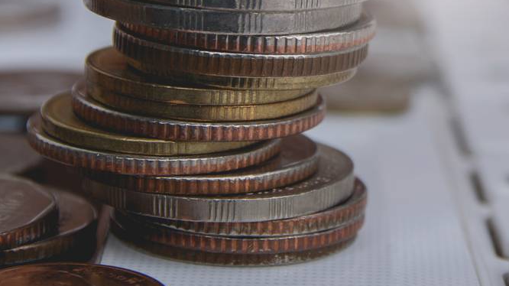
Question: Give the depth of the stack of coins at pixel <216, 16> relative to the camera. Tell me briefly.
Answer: Approximately 14.6cm.

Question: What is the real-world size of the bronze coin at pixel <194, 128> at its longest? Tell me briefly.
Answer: Around 2.0cm long.

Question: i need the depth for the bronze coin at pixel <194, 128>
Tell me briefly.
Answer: It's 14.7cm away.

